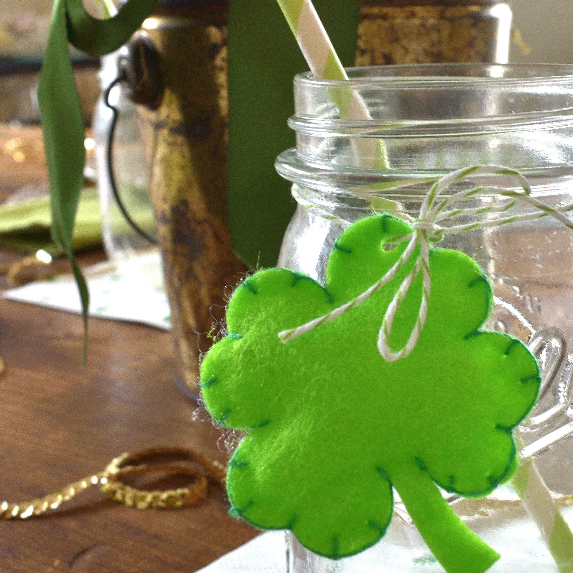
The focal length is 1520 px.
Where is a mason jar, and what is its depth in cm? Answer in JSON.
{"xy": [569, 345], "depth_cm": 36.7}
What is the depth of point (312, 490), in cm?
31.2
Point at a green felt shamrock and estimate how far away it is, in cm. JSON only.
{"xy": [369, 401], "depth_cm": 31.3}
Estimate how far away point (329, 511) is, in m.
0.312
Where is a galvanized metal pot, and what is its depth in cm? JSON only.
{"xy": [198, 94], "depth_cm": 48.9}
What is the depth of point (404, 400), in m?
0.313
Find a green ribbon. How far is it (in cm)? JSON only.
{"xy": [256, 21], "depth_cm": 46.0}
